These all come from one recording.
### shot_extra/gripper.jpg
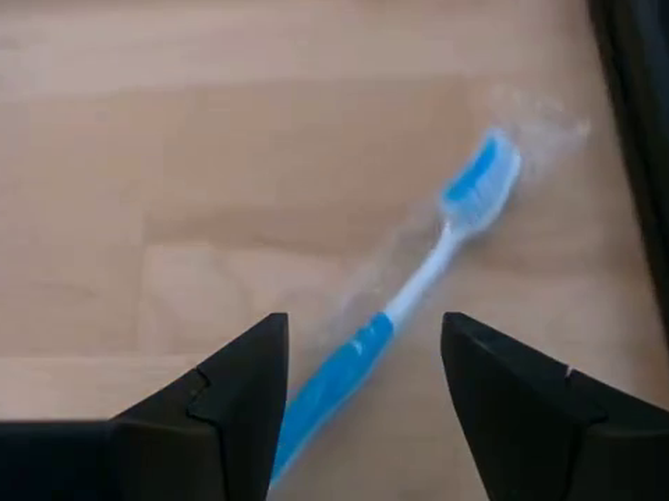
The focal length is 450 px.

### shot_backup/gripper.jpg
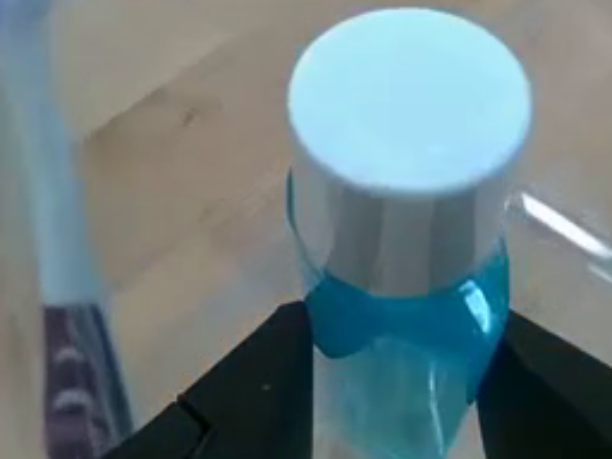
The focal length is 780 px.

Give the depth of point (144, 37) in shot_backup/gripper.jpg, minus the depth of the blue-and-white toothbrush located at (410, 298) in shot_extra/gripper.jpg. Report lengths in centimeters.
11.5 centimetres
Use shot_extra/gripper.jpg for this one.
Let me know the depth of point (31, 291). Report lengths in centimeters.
14.4 centimetres
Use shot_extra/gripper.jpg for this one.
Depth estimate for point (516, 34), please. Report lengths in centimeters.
16.6 centimetres
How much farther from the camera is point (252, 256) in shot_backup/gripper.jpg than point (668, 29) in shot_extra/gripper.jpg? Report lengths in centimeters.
6.6 centimetres
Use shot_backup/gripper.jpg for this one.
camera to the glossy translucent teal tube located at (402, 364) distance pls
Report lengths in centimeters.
9.1 centimetres
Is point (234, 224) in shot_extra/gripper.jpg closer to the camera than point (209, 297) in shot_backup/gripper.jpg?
Yes
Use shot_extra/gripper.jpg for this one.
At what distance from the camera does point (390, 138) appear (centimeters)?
15.5 centimetres
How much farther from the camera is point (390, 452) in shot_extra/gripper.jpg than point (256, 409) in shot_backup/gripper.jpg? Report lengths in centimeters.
5.1 centimetres
